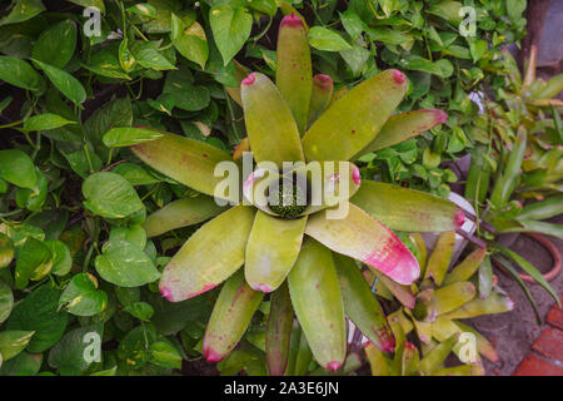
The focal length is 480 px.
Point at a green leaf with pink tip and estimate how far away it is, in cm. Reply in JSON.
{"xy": [319, 303], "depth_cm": 61.7}
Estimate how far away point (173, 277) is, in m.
0.588
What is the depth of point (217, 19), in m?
0.595
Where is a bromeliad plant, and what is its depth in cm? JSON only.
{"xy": [293, 221], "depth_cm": 64.0}
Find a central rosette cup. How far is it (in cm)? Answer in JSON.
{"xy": [302, 188], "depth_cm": 65.5}
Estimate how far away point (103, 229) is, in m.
0.651
